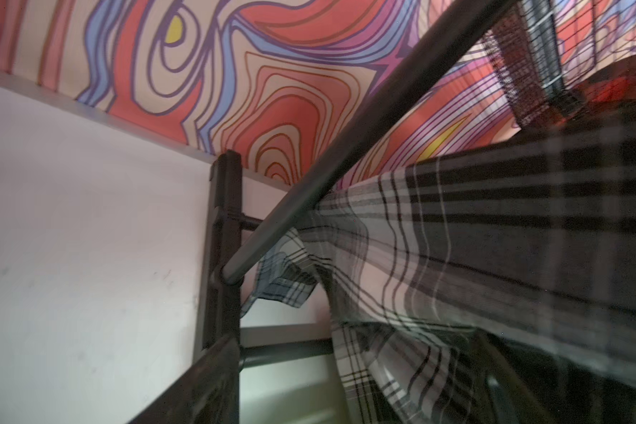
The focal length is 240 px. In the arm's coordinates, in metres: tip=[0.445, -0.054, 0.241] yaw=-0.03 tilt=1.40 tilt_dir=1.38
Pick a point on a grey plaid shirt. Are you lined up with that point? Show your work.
Grey plaid shirt: pixel (562, 199)
Going straight down, the gripper lands at: (345, 347)
Offset right in the image ~ 0.001 m
Offset up in the image ~ 0.010 m
Image right, in the arm's axes = (cos(yaw), sin(yaw)) = (cos(-0.03), sin(-0.03)) = (1.000, -0.030)
Image up, in the arm's axes = (-sin(yaw), cos(yaw)) = (0.030, 1.000)
Move = offset right * image right + offset up * image up = 0.001 * (1.000, -0.030) + 0.010 * (0.030, 1.000) = (0.001, 0.010) m
Goal = tip + move = (0.445, -0.054) + (0.001, 0.010) = (0.446, -0.044) m
Distance to move = sqrt(0.001**2 + 0.010**2) = 0.010 m
Lined up (within 0.02 m)? 0.010 < 0.02, so yes
